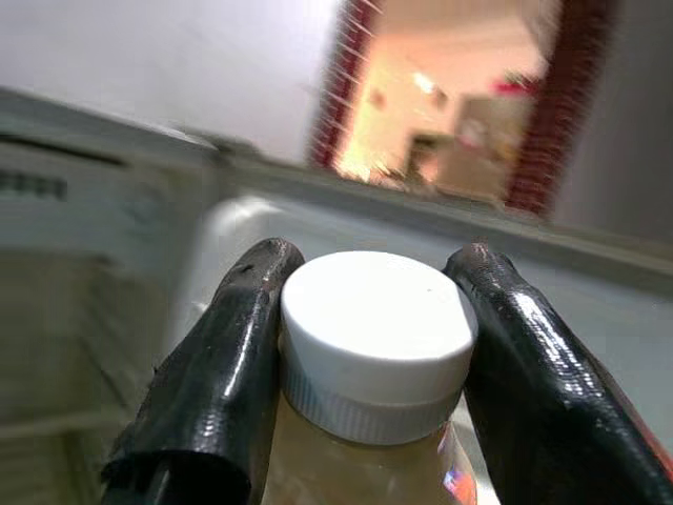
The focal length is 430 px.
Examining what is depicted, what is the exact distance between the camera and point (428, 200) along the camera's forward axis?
307mm

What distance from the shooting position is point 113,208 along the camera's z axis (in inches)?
16.96

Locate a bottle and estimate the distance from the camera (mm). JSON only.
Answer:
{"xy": [373, 341], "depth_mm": 67}

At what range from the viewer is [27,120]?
34.4cm

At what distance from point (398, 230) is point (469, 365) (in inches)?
9.87

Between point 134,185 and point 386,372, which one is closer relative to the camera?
point 386,372

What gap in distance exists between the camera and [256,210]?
320 mm

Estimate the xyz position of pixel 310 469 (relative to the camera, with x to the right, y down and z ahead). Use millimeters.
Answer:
(-5, 38, 74)

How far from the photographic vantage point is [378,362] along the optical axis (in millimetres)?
64

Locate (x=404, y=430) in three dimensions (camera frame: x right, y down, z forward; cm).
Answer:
(1.1, 2.9, 6.8)

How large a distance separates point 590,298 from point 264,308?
0.264 meters

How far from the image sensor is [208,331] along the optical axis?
2.51 inches

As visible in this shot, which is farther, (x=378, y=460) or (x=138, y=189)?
(x=138, y=189)

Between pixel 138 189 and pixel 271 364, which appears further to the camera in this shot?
pixel 138 189

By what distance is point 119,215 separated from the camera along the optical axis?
1.430 feet

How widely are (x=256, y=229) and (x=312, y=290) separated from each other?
0.819 feet

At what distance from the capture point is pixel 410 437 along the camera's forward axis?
0.230 ft

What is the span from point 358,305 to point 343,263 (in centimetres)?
1.6
